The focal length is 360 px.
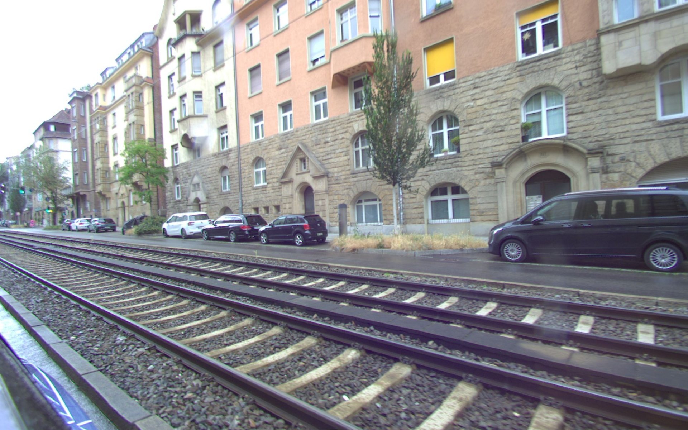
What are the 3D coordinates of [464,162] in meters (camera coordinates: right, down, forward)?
(5.53, -2.18, 15.72)

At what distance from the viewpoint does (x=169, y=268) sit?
10629 millimetres

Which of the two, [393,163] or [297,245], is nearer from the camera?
[393,163]

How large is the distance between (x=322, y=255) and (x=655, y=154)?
1158 cm

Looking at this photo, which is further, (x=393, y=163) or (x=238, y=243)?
(x=238, y=243)

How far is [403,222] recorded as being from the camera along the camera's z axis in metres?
17.8

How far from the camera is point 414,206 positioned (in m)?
17.4

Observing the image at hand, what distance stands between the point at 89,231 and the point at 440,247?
125 feet

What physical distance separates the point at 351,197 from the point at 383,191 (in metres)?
2.16

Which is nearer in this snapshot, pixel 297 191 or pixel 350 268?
pixel 350 268

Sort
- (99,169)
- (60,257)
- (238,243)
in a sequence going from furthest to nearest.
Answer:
(99,169) > (238,243) > (60,257)

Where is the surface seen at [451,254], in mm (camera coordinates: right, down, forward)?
(3840, 1356, 12138)

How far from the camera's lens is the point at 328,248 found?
1559 cm

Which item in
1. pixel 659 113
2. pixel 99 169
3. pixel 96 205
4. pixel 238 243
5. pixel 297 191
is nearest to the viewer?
pixel 659 113

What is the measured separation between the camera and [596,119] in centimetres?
1266

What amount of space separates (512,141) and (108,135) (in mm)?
48873

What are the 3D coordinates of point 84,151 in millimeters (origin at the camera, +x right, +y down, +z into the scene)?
(-36995, -8787, 51975)

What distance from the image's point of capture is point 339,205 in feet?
67.5

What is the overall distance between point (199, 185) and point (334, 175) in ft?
51.2

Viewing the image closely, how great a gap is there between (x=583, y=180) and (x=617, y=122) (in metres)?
2.10

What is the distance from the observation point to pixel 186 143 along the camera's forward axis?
31419 mm

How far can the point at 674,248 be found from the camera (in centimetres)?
792

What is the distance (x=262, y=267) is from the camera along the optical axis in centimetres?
1020
